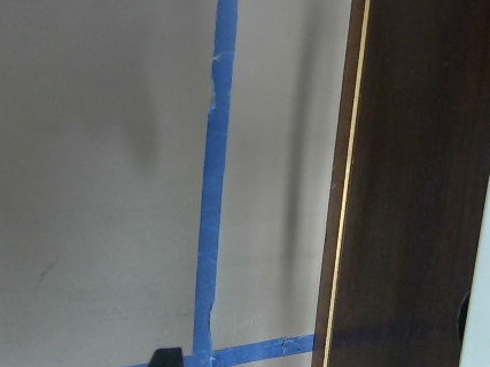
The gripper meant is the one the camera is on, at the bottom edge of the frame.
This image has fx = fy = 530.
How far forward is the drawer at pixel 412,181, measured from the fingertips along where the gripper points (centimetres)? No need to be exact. About 7cm along the axis.
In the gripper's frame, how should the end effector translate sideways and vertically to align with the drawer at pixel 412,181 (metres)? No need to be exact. Go 0.04m to the right and 0.05m up.
